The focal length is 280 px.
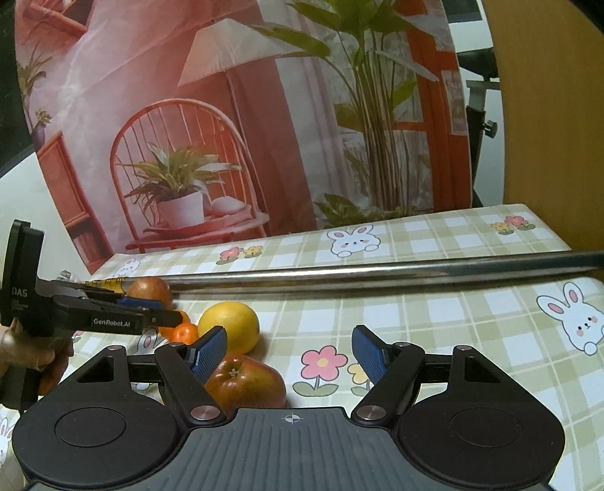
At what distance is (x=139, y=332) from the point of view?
0.22 meters

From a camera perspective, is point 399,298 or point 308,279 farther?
point 308,279

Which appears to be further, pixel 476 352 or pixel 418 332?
pixel 418 332

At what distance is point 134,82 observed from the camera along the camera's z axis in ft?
1.66

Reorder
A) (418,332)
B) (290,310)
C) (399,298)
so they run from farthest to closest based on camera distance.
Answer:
(290,310) → (399,298) → (418,332)

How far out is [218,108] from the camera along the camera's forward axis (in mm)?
540

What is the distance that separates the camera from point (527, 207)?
1.161 ft

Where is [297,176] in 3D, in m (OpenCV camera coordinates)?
(0.018, -0.194, 0.616)

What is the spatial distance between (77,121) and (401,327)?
2.971 ft

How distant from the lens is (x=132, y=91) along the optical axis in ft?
1.70

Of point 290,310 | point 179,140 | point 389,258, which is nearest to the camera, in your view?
point 290,310

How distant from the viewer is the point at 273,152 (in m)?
0.59

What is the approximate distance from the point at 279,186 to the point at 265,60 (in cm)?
29.3

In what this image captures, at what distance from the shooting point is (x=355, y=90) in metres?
0.49

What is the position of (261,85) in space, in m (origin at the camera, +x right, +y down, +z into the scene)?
(-0.059, -0.372, 0.504)

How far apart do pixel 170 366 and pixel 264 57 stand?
1.969 ft

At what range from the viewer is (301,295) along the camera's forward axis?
32.3cm

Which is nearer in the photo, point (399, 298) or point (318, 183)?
point (399, 298)

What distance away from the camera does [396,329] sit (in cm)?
24.4

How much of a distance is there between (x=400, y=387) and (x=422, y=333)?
0.19 meters

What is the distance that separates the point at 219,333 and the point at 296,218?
56.9cm

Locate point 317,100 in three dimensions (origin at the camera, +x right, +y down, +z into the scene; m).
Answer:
(0.058, -0.336, 0.511)

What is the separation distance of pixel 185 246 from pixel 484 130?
0.95m
